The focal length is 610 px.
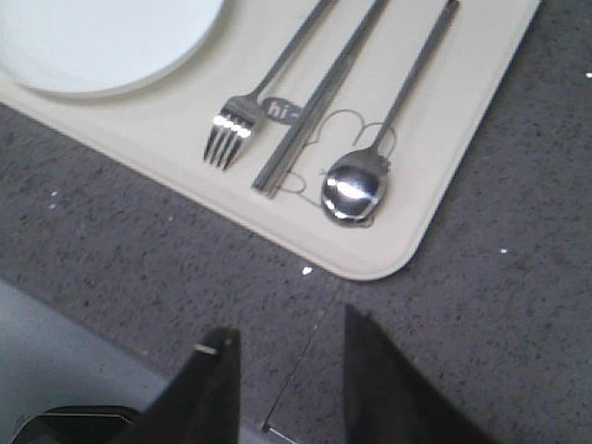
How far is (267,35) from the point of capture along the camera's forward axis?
41.2 cm

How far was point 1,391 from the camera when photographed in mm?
1180

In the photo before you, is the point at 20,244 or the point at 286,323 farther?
the point at 20,244

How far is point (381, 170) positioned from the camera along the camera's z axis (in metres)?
0.365

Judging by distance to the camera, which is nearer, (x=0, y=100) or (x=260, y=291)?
(x=260, y=291)

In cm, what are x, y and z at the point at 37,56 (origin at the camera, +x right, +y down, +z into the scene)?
(-17.5, -11.2, 40.9)

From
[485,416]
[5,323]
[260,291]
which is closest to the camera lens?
[485,416]

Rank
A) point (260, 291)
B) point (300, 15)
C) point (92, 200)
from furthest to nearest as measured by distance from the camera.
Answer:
point (300, 15)
point (92, 200)
point (260, 291)

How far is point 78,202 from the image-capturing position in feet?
1.228

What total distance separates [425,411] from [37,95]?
38.4cm

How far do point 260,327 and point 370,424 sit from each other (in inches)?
9.97

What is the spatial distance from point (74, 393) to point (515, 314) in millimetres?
1029

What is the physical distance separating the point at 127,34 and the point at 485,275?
0.280 metres

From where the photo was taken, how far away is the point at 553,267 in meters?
0.350

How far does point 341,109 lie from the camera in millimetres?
391

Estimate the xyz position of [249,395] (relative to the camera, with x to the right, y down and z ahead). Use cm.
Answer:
(-2.5, 9.3, 33.0)

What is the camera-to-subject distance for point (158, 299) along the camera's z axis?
351 mm

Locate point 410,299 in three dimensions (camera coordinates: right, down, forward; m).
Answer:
(0.065, 0.044, 0.346)

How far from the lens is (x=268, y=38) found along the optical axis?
0.411m

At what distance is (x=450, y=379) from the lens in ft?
1.081

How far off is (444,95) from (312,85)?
85 millimetres

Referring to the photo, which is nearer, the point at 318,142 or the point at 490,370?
the point at 490,370

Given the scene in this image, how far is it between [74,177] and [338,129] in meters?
0.169
